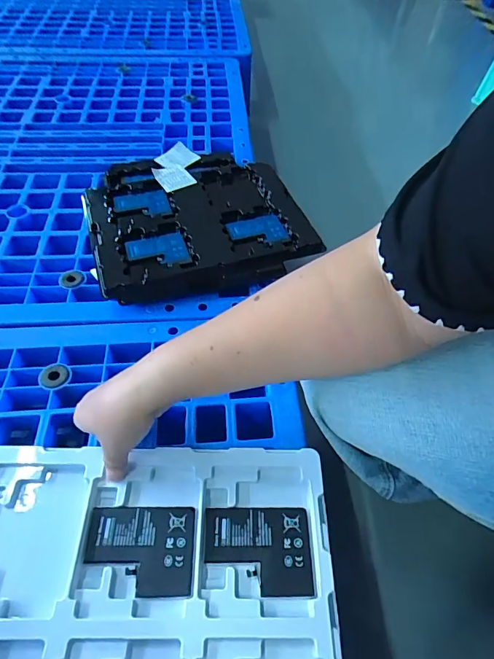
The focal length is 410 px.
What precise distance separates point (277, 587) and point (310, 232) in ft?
1.358

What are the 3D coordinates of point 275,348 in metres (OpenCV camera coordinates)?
(0.020, 0.014, 0.291)

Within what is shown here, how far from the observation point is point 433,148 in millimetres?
2321

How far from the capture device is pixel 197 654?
0.304 meters

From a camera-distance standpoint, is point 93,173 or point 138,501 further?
point 93,173

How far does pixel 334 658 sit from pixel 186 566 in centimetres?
13.0

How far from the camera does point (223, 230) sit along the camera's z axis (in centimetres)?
56.4

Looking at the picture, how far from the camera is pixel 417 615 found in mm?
491

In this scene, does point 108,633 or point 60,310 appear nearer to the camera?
point 108,633

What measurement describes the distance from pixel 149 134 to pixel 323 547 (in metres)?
0.738

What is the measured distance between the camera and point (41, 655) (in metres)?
0.302

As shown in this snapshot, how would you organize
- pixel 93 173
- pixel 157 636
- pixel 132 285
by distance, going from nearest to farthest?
1. pixel 157 636
2. pixel 132 285
3. pixel 93 173

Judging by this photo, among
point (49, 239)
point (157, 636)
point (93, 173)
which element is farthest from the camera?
point (93, 173)

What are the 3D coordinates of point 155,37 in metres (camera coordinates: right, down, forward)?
(-0.235, -0.751, 1.063)

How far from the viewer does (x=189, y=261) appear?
529mm

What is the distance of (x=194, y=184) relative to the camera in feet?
2.052

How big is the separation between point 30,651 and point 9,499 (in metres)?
0.119

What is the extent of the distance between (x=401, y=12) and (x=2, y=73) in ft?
6.947

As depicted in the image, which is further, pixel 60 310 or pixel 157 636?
pixel 60 310

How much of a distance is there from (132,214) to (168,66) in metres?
0.595

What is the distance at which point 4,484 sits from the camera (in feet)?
1.227

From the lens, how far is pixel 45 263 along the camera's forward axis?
0.576 m

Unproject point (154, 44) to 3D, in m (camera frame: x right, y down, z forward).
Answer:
(-0.233, -0.715, 1.036)
